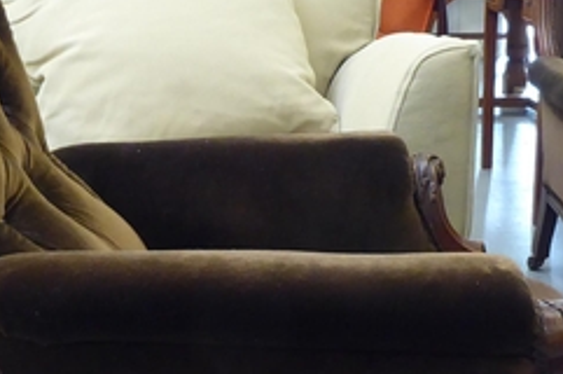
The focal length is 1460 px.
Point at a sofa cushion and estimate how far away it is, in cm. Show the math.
Position in the image: (164, 40)
Edge pixels: (12, 26), (307, 54)
Size in pixels = sqrt((307 - 12)^2 + (54 - 26)^2) = 296 px
Physical size: about 43.2 cm
Distance = focal length * physical size / size in pixels = 1460 * 43.2 / 296 = 213.1 cm
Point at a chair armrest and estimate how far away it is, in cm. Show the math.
Position in the image: (262, 190)
Edge pixels: (57, 153), (416, 204)
Size in pixels = sqrt((416 - 57)^2 + (204 - 153)^2) = 363 px
Physical size: about 45.6 cm
Distance = focal length * physical size / size in pixels = 1460 * 45.6 / 363 = 183.4 cm
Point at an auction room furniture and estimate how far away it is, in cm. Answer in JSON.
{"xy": [216, 321], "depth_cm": 130.8}
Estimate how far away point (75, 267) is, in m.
1.320
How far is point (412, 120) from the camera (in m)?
2.030
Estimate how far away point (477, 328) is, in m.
1.290
